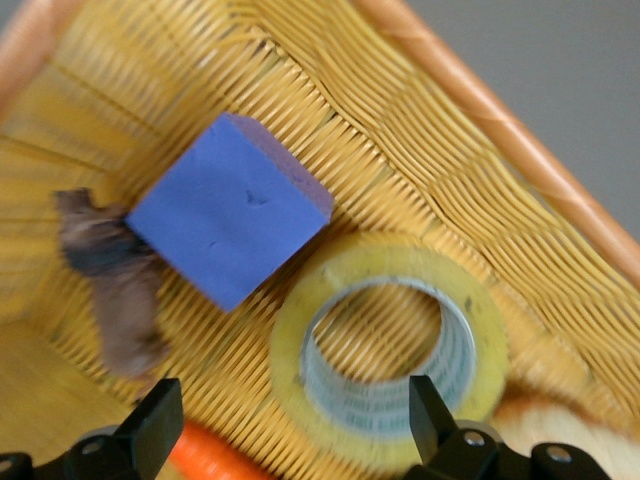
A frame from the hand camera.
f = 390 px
[request] What's the distance to the point at (260, 271) from the camera position? Use a full sentence.
[reply] From the lens, the point at (260, 271) is about 162 mm away.
[request] The point at (591, 369) is how far from the camera? Use a full sentence.
[reply] Judging by eye, the point at (591, 369) is 223 mm from the camera.
[request] Which one is closer up, the point at (606, 130) or the point at (480, 312)? Use a full sentence.
[reply] Comparing the point at (606, 130) with the point at (480, 312), the nearer to the camera is the point at (480, 312).
[request] Need to know if the point at (400, 31) is further from the camera than the point at (114, 361). Return a boolean.
[reply] false
[request] depth from camera for the point at (307, 336)
Use a full sentence.
[reply] The point at (307, 336) appears at a camera distance of 181 mm.
